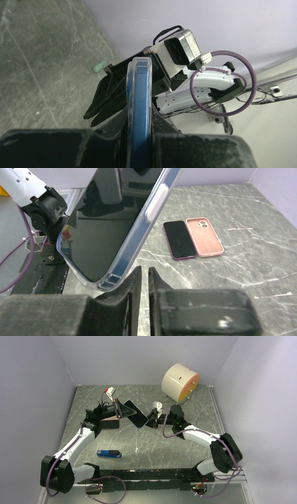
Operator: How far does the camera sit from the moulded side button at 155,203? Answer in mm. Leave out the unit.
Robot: 74
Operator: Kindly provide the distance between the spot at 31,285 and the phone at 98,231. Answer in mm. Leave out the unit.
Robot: 400
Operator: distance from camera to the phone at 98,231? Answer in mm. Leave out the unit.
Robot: 87
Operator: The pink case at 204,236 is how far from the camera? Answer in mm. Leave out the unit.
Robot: 466
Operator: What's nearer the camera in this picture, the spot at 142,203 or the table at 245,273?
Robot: spot at 142,203
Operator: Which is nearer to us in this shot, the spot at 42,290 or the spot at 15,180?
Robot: spot at 15,180
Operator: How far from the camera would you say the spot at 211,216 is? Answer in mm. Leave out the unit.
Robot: 529
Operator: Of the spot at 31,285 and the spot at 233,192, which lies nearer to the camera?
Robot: spot at 31,285
